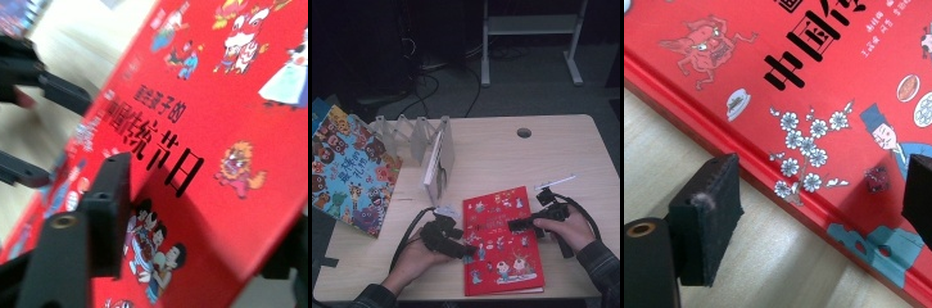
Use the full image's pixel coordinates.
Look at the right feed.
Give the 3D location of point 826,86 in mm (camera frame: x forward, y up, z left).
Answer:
(107, 26, -19)

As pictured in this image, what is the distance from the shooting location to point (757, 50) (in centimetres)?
10.3

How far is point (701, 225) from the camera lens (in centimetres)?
6.5

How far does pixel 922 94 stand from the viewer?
11.4 cm

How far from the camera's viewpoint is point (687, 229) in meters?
0.07

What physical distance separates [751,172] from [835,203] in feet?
0.10

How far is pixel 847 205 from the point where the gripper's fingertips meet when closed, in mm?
21

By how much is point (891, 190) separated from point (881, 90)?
4.1cm

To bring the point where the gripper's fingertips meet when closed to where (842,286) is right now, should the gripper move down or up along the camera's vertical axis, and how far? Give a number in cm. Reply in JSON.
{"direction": "down", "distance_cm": 4.5}

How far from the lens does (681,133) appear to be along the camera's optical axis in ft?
0.37

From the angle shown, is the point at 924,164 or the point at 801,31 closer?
the point at 924,164

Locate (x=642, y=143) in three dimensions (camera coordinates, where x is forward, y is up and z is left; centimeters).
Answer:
(10.9, 0.4, 5.1)

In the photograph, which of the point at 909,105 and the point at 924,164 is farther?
the point at 909,105

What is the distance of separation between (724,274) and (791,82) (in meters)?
0.07

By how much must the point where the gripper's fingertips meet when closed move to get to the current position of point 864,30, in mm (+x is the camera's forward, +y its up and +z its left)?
(1, 59, -18)

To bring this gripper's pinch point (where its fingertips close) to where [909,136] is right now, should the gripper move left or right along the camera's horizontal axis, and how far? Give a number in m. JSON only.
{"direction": "right", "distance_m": 0.036}

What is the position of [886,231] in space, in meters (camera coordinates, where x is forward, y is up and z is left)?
(0.096, -0.028, -0.039)

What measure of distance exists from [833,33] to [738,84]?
45 millimetres

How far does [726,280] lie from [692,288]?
0.01 metres

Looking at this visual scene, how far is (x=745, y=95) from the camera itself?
0.10 metres

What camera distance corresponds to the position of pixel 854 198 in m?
0.10

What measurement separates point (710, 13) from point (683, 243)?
0.260ft

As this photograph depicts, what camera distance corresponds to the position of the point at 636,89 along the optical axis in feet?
0.36

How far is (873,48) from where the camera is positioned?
11.4 centimetres
